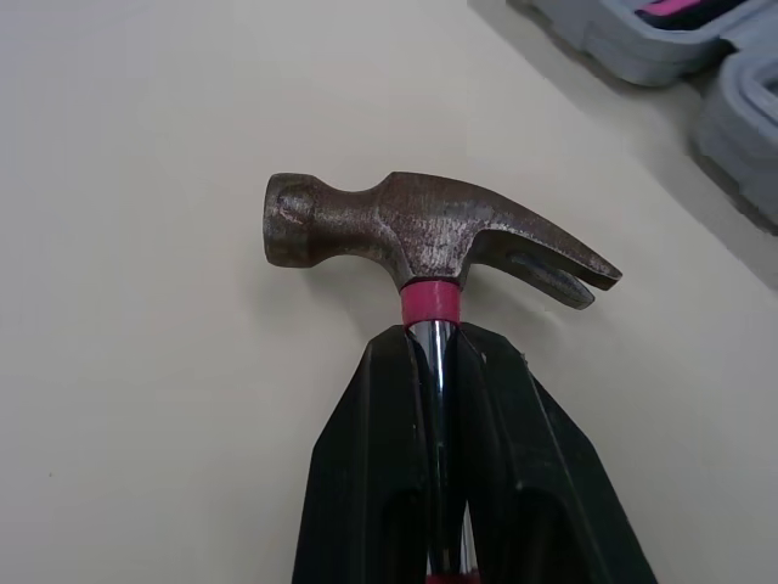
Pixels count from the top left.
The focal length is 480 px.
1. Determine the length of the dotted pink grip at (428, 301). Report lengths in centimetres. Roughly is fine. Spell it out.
one centimetre
